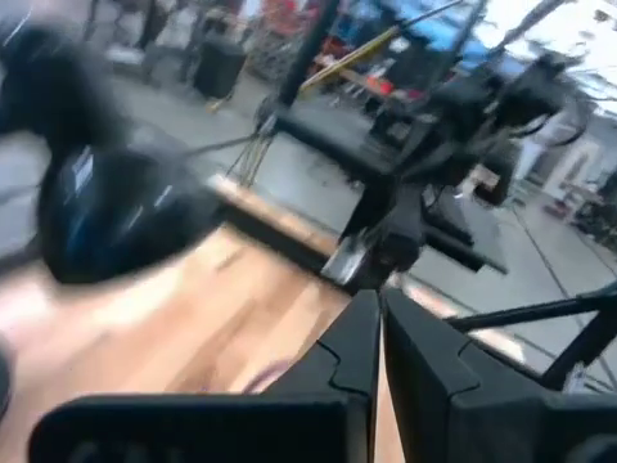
How long would a straight line from the spot at pixel (530,206) to the spot at pixel (58,301) be (cm)? Roughly is fine. Just the number. 429
How long would a straight line from the spot at pixel (495,104) to the spot at pixel (300,407) be (cm)? Roughly is fine. Just the number. 53
How long would a straight line from the spot at pixel (351,319) to the spot at pixel (473,427) be (cm)? Roughly is fine. Just the number. 4
